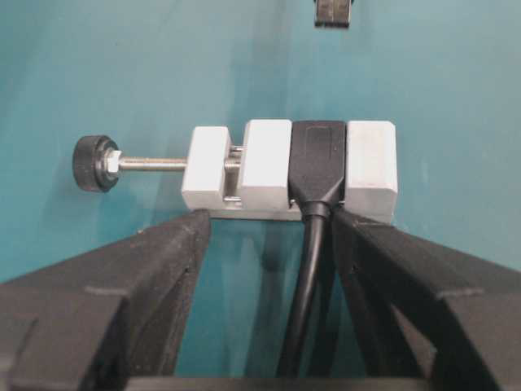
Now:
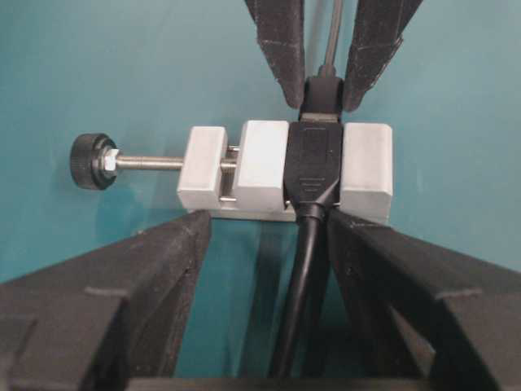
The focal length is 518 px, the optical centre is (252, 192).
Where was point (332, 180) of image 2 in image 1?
[337, 178]
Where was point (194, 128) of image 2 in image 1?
[196, 128]
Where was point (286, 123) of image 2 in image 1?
[289, 122]
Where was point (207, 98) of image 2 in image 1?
[209, 99]
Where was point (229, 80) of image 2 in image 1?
[230, 80]
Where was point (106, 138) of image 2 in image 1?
[108, 140]
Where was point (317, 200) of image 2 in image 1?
[322, 198]
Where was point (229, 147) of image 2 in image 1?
[232, 147]
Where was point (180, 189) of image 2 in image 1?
[184, 189]
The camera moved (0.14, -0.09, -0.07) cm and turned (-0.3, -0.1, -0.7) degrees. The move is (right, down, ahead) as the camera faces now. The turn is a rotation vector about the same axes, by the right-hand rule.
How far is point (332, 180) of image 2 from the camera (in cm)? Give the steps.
Match in image 1: (337, 178)
Lens distortion: small
Without the rotation = (337, 178) rotated by (0.3, 0.1, 0.7) degrees = (338, 176)
Parallax in x = 338 - 332 = 6 px, too small to triangulate
Depth by eye ≈ 15.7 cm
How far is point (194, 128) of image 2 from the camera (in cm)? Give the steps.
Match in image 1: (196, 128)
Lens distortion: small
Without the rotation = (196, 128) rotated by (0.3, 0.1, 0.7) degrees = (198, 125)
Parallax in x = 198 - 194 = 4 px, too small to triangulate
Depth by eye ≈ 15.5 cm
